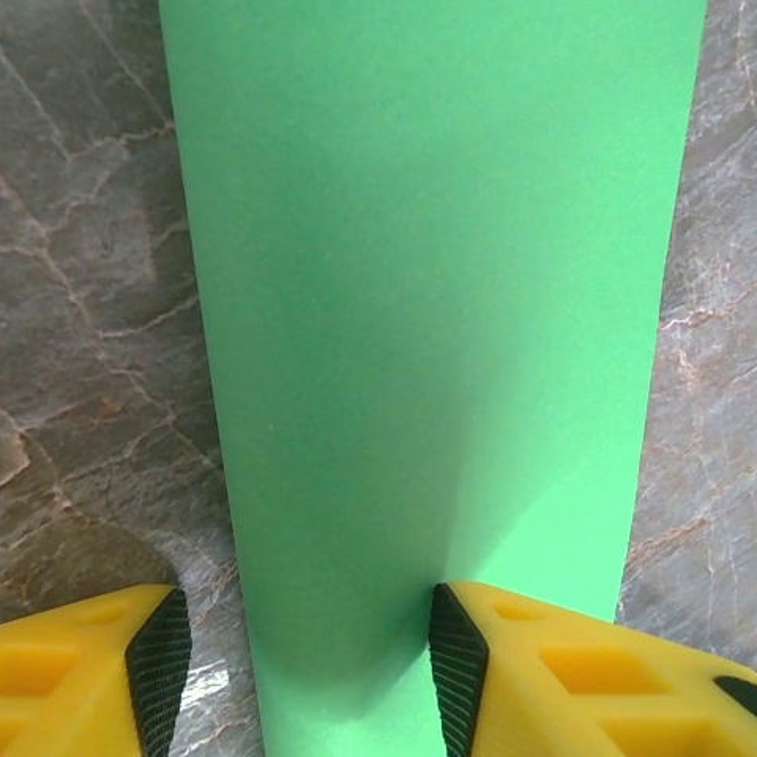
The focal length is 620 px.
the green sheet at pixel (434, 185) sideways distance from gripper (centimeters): right: 1.6
